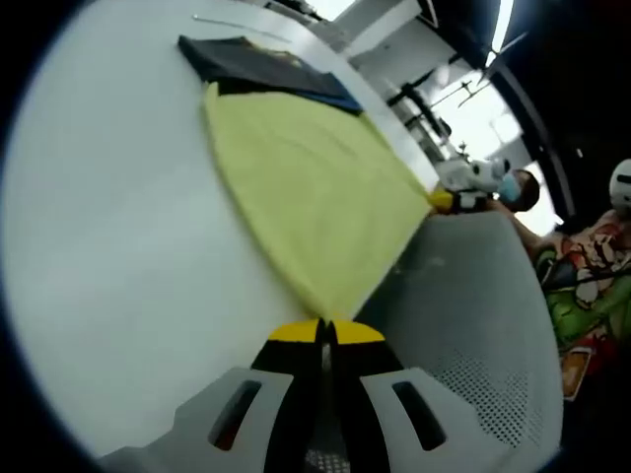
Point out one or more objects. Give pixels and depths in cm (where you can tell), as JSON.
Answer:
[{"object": "white table", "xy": [107, 246]}, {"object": "yellow garment", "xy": [306, 187], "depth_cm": 17.5}]

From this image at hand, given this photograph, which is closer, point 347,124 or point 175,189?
point 175,189

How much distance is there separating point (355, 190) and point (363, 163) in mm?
71

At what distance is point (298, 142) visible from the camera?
19.5cm

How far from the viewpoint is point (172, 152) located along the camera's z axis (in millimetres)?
110

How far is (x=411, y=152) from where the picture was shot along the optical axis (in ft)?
1.855

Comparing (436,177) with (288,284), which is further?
(436,177)

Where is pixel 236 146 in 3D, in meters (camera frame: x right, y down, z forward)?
(-0.069, -0.067, 0.144)

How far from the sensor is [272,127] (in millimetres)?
182

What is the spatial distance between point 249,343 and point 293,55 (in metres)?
0.493

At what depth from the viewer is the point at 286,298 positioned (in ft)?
0.423

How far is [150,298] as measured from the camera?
0.245 feet

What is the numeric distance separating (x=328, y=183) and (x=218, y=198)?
0.354 ft

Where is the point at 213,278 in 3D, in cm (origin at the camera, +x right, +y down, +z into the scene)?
(-6.2, 2.6, 10.3)

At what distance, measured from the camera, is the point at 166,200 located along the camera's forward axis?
3.89 inches

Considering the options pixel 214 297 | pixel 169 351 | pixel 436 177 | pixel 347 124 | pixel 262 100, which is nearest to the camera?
pixel 169 351

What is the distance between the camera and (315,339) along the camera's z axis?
0.088m

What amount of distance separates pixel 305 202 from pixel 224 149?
0.254ft
